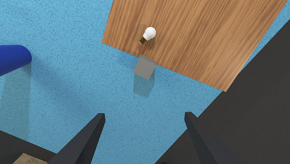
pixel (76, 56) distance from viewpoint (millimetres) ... 307
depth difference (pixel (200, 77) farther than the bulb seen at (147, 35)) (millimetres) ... 54
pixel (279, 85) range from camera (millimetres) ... 1229
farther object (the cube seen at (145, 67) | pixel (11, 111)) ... pixel (11, 111)
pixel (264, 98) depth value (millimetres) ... 1275
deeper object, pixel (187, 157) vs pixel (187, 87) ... pixel (187, 157)
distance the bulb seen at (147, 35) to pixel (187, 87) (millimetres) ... 157
